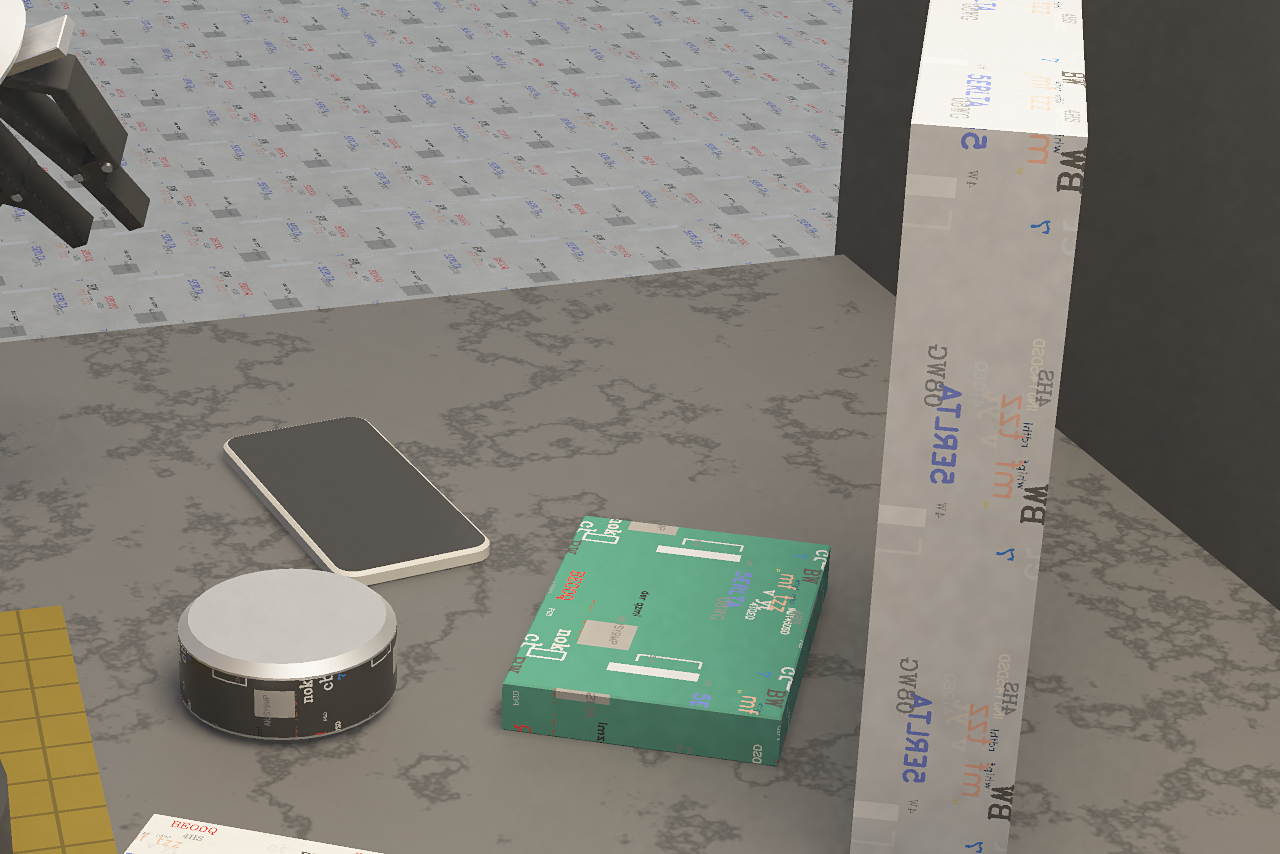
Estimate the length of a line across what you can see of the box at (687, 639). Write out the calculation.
Actual span ≈ 11.1 cm
Opposite edges: (534, 619), (807, 656)
Span in pixels = √((807 − 534)² + (656 − 619)²) = 275 px
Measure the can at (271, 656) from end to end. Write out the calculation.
Actual span ≈ 8.3 cm
Opposite edges: (179, 656), (396, 656)
Span in pixels = 396 − 179 = 217 px
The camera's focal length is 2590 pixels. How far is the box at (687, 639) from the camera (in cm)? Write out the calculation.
Depth = focal length × actual span / span in pixels = 2590 × 11.1 / 275 = 104.5 cm
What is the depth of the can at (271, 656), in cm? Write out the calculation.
Depth = focal length × actual span / span in pixels = 2590 × 8.3 / 217 = 99.1 cm
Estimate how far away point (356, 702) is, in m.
0.99
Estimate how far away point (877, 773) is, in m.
0.90
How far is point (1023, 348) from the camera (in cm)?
83.0
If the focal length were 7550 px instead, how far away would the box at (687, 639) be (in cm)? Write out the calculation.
Depth = focal length × actual span / span in pixels = 7550 × 11.1 / 275 = 304.7 cm
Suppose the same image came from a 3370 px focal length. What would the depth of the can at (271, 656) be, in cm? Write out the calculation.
Depth = focal length × actual span / span in pixels = 3370 × 8.3 / 217 = 128.9 cm
